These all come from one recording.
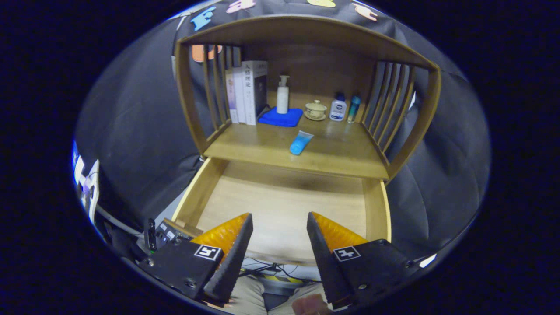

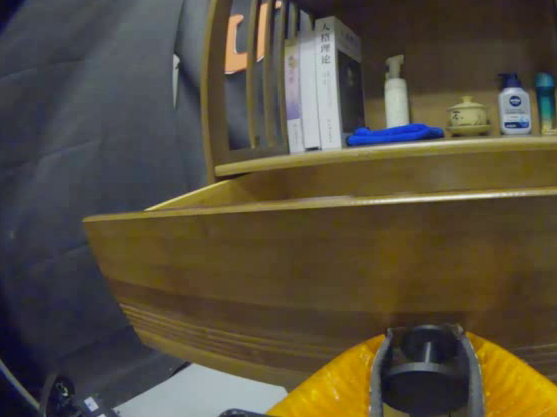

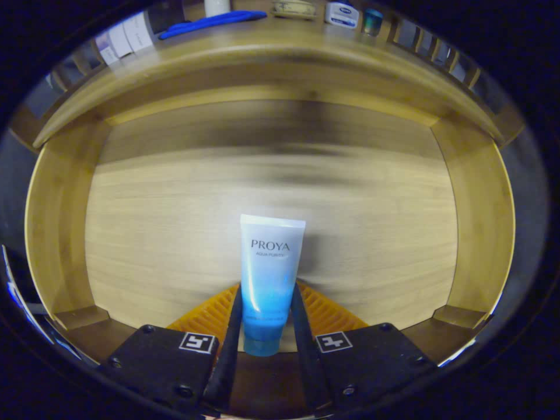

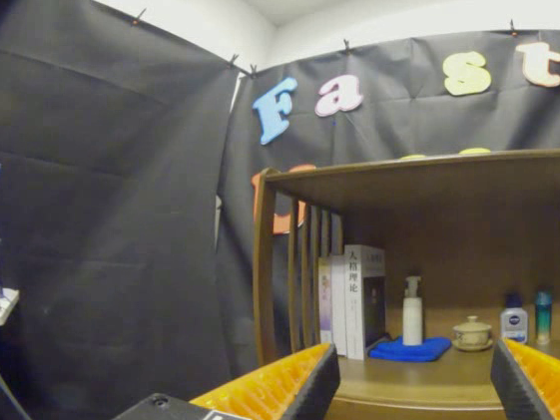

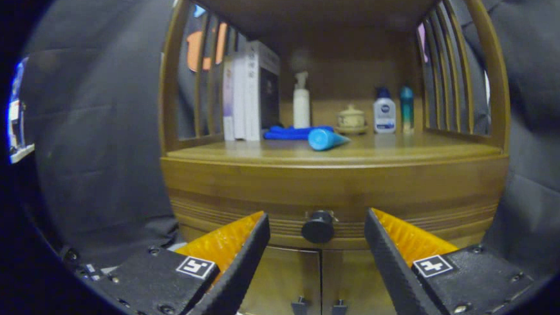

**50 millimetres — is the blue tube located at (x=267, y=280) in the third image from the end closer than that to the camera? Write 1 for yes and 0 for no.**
0

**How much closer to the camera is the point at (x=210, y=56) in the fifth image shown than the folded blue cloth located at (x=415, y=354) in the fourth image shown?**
108 millimetres

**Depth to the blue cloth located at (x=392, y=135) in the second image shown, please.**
485 millimetres

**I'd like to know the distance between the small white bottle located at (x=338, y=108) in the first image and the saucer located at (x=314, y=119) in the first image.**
111 millimetres

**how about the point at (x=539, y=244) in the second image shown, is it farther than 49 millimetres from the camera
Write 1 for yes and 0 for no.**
1

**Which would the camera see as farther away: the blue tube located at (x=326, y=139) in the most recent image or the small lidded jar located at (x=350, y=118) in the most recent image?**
the small lidded jar

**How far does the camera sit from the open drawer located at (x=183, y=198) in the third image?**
162 millimetres

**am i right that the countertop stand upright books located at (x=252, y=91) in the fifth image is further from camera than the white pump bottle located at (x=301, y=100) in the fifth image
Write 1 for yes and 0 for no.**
0

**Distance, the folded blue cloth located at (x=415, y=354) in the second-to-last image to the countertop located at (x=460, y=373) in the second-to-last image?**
120 millimetres

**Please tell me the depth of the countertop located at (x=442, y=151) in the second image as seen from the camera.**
265 millimetres

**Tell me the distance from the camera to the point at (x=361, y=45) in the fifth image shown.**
470 millimetres

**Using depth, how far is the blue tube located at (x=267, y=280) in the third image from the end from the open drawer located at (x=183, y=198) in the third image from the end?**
117 millimetres

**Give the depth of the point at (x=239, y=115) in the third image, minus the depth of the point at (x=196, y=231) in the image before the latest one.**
-1214 millimetres

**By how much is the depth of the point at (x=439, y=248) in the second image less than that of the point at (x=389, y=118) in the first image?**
196 millimetres

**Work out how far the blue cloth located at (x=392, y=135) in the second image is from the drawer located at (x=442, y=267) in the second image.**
417 millimetres

